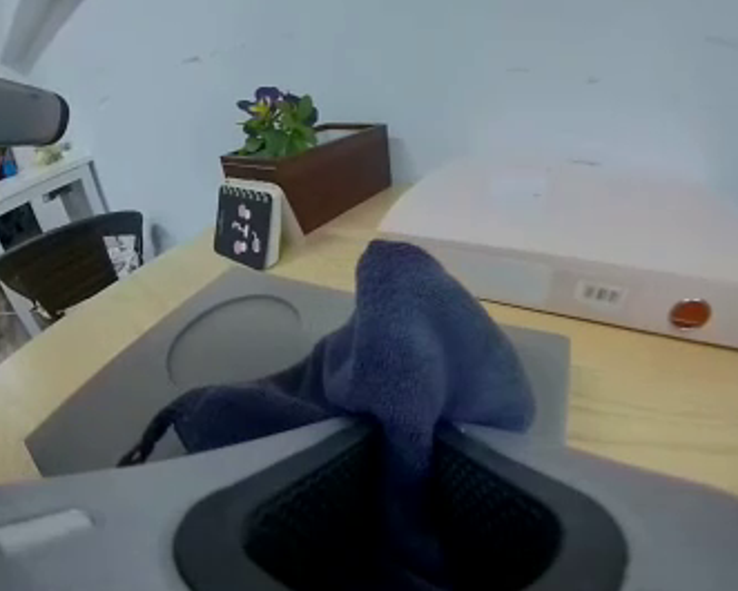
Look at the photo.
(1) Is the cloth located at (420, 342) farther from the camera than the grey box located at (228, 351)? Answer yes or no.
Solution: No.
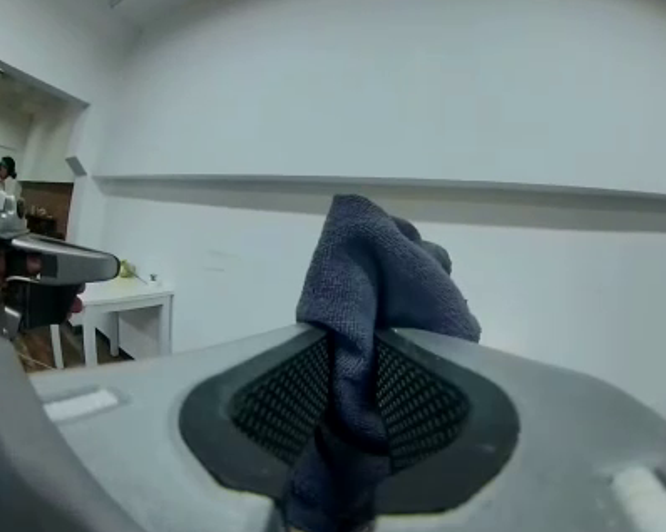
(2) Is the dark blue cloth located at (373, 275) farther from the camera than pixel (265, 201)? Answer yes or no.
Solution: No.
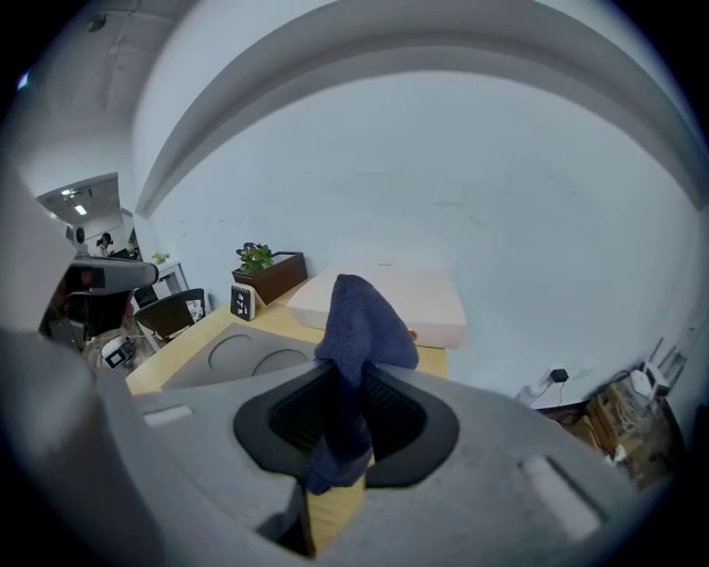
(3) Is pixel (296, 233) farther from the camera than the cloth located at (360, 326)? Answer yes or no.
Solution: Yes.
